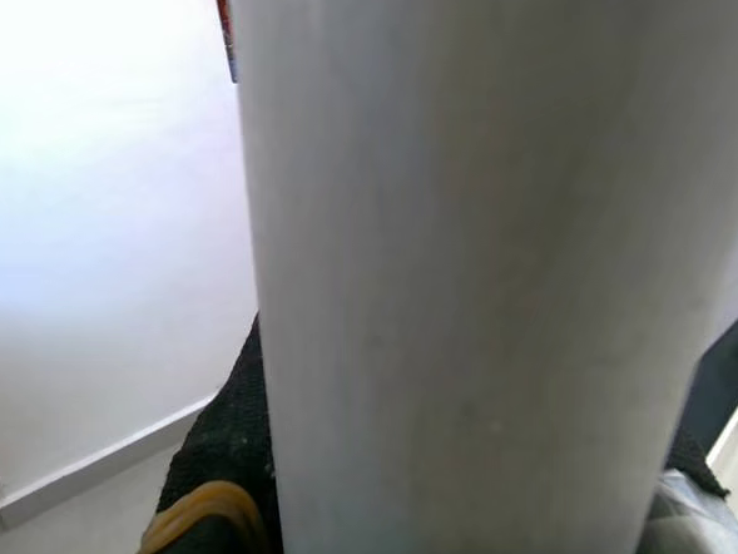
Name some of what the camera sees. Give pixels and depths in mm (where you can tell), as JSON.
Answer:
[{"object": "white wall", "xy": [88, 164]}, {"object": "close table leg", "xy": [490, 277], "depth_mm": 46}]

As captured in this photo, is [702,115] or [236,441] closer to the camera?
[702,115]

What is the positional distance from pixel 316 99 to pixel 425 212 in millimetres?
14

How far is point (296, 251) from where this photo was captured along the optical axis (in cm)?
5.3

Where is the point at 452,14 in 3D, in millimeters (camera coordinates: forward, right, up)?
(39, 7, 20)

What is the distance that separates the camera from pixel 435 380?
0.050 m

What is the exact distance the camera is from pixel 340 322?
2.05 inches

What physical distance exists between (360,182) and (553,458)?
3.5 cm

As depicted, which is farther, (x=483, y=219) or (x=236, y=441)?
(x=236, y=441)

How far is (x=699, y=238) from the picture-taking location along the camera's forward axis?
0.160ft

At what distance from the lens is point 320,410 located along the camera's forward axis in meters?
0.058

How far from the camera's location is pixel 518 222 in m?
0.044

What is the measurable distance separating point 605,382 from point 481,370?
0.013 meters

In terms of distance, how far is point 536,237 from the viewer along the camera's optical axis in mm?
45

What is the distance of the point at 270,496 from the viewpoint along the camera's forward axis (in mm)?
65

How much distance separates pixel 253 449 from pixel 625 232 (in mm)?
49

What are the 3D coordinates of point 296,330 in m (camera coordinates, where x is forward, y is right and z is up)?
(0.057, -0.008, -0.006)
